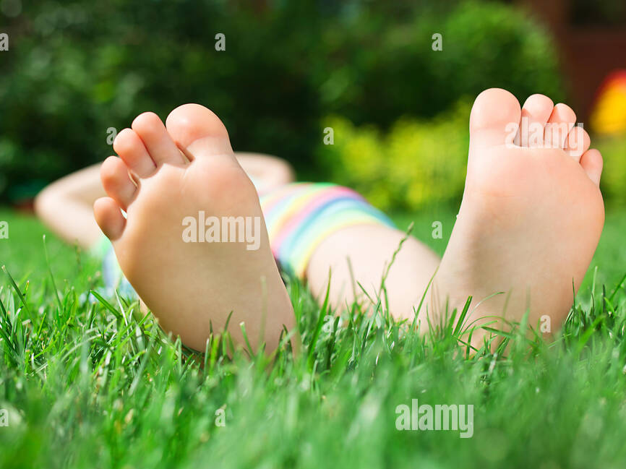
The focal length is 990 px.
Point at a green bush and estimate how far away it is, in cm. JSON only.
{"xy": [425, 74], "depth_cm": 417.6}
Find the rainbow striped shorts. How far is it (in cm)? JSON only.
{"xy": [285, 225], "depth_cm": 107.4}
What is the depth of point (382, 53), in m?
4.086
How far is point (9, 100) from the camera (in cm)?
371.1
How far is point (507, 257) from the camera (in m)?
0.808
